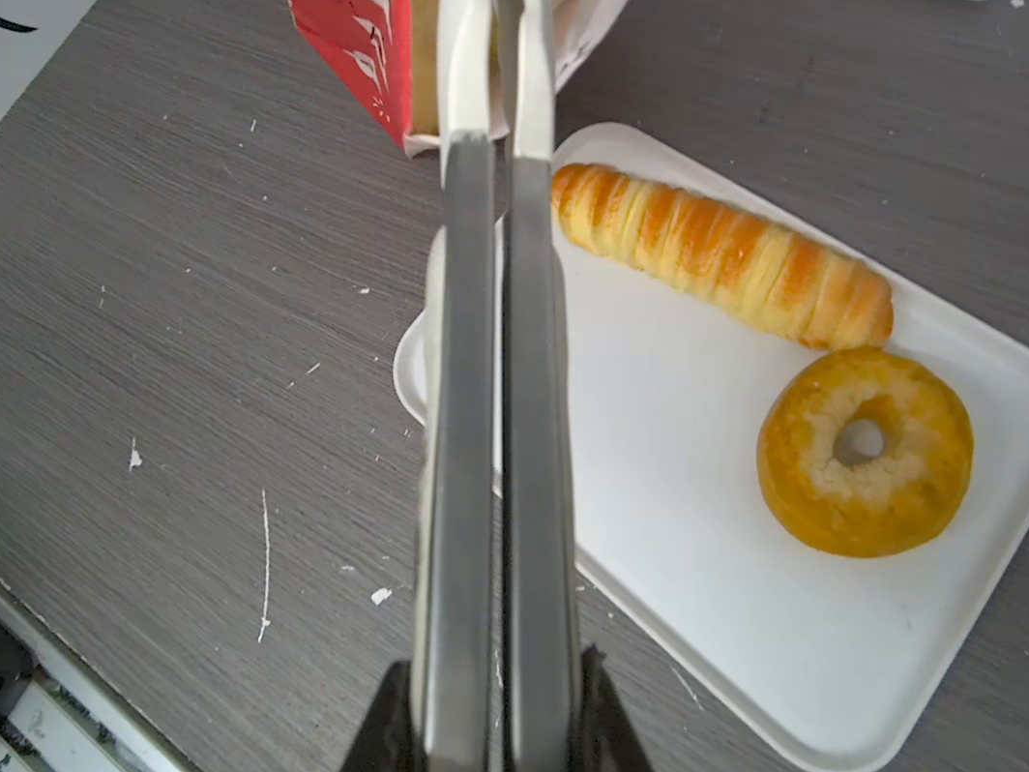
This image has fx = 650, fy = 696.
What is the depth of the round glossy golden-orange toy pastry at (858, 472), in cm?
29.3
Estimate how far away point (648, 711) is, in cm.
31.1
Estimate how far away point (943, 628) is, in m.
0.297
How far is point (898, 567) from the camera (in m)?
0.309
